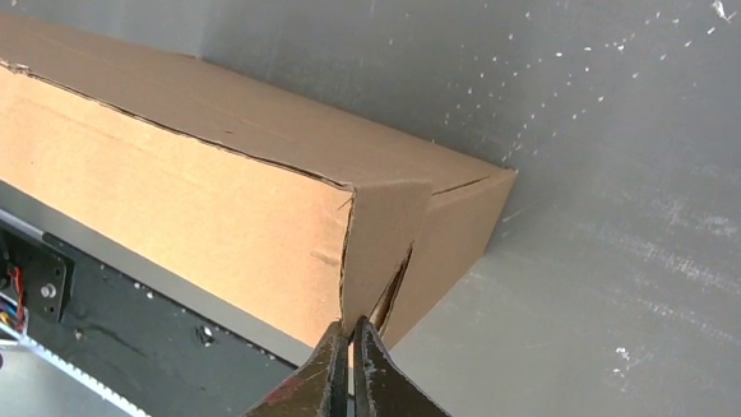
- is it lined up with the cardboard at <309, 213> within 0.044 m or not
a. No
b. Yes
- b
